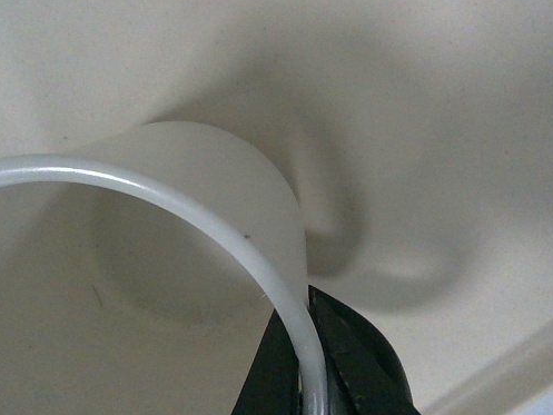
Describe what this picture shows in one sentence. A close-up from above shows a white, cup-like container with a rounded rim on a pale surface, with black gripper fingers at its edge near the bottom of the view.
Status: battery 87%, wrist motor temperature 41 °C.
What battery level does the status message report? 87%
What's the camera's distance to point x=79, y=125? ~159 millimetres.
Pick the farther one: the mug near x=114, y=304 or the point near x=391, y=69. The mug.
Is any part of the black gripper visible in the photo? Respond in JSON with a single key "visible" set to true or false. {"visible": true}
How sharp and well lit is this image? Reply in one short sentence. The image is dim and slightly soft, with blurry shadows.
